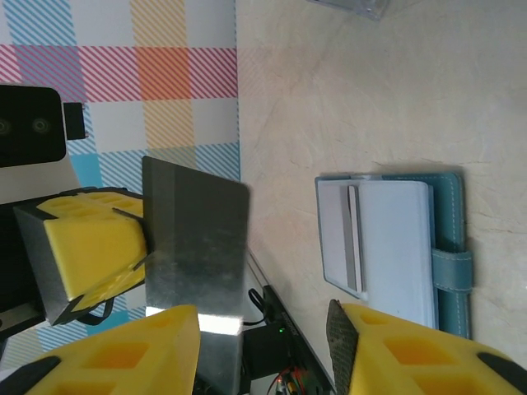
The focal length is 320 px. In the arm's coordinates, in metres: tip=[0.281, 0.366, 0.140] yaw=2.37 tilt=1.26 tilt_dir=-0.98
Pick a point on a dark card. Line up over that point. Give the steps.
Dark card: pixel (193, 247)
Going straight down, the gripper lands: right of the picture
Offset right in the picture ≈ -0.033 m
Offset up in the picture ≈ 0.011 m
Picture right, in the arm's axes = (cos(yaw), sin(yaw)) = (cos(2.37), sin(2.37)) = (-0.717, 0.697)
Picture up, in the arm's axes = (-sin(yaw), cos(yaw)) = (-0.697, -0.717)
Move = offset right × picture right + offset up × picture up = -0.033 × (-0.717, 0.697) + 0.011 × (-0.697, -0.717) = (0.016, -0.031) m
New position = tip + move = (0.281, 0.366) + (0.016, -0.031) = (0.297, 0.335) m
Distance to move = √(0.016² + (-0.031)²) = 0.035 m
Lined up before the move (within 0.02 m)? 0.035 ≥ 0.02, so no
